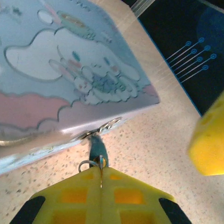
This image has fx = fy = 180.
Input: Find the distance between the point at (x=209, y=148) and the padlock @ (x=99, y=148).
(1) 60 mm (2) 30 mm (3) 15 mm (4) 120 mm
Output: (1)
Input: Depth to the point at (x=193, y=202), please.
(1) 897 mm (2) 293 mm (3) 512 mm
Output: (2)
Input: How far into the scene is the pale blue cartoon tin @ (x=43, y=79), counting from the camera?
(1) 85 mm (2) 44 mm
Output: (1)
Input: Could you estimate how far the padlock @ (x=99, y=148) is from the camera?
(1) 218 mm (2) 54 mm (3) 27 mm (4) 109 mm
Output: (4)
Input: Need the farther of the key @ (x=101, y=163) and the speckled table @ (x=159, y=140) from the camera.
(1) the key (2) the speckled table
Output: (2)
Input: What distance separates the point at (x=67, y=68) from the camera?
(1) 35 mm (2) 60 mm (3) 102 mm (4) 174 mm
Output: (3)
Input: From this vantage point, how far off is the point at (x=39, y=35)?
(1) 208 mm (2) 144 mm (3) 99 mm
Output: (3)
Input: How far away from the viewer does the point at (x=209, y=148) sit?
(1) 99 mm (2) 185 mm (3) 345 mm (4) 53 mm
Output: (1)
